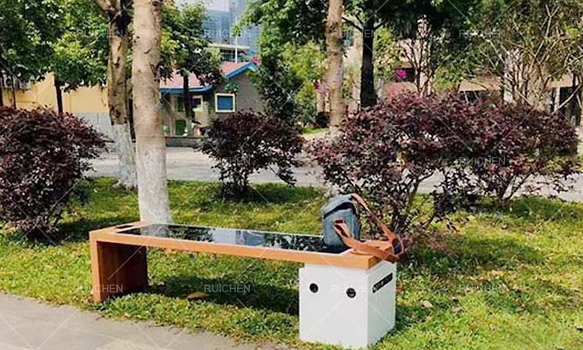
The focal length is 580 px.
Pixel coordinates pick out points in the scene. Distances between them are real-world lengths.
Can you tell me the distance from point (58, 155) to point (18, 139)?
392 mm

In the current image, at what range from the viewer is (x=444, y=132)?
14.2 feet

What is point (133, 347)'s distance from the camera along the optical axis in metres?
3.40

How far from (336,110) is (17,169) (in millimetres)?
3489

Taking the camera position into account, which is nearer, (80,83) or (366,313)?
(366,313)

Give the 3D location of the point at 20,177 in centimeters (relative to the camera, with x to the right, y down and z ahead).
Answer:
(-262, 3, 549)

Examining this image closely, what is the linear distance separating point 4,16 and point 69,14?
9.92 feet

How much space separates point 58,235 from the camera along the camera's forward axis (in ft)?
20.0

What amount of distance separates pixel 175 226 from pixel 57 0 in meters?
10.2

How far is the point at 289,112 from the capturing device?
81.8 feet

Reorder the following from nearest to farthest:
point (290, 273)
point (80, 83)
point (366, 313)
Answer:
point (366, 313) → point (290, 273) → point (80, 83)

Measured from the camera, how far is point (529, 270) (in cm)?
496

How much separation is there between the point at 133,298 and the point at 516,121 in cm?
446

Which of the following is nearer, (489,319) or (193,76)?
(489,319)

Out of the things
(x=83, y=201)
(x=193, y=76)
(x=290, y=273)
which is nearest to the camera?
(x=290, y=273)

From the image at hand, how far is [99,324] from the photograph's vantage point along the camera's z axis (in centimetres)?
377

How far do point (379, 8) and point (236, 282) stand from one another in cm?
879

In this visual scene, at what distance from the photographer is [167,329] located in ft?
12.1

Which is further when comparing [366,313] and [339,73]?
[339,73]

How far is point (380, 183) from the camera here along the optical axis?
4511mm

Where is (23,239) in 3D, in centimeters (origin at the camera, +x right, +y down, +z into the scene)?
(-285, 68, 602)

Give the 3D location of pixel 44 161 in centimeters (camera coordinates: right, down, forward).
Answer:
(-241, -13, 555)

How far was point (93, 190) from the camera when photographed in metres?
9.54
